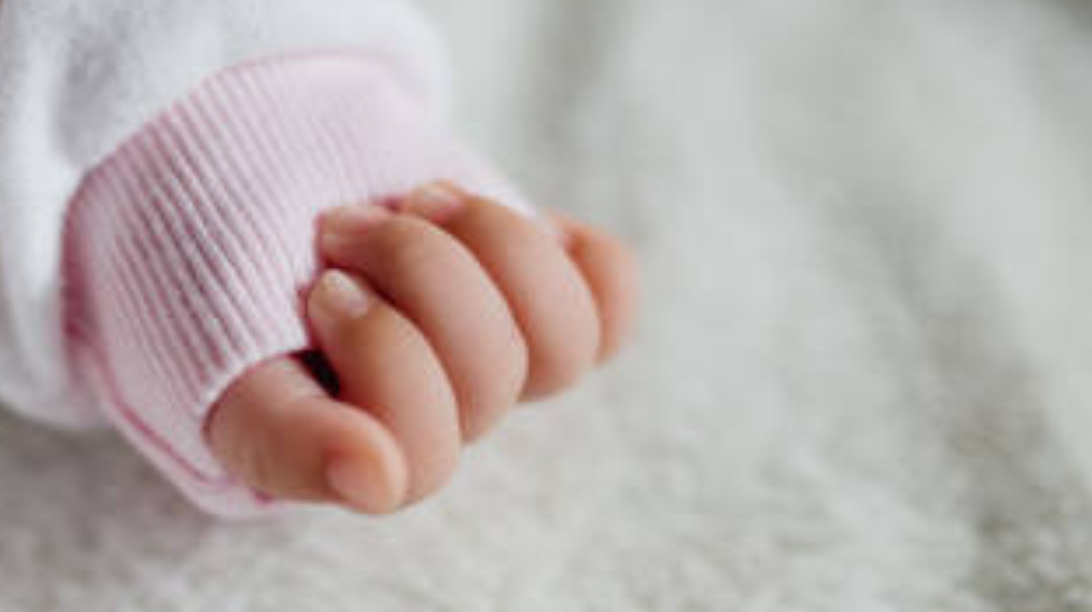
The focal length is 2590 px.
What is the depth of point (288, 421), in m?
0.282
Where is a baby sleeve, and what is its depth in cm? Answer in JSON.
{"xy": [75, 78], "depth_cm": 30.7}
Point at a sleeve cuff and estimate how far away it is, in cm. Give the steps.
Position in the image: (232, 243)
Opposite edges: (106, 414), (369, 57)
Size in pixels = √((369 − 106)² + (414 − 57)²) = 443 px
Actual size ≈ 5.1 cm
Depth = focal length × actual size / size in pixels = 2590 × 5.1 / 443 = 29.8 cm
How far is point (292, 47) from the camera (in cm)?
30.8
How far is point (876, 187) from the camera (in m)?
0.365
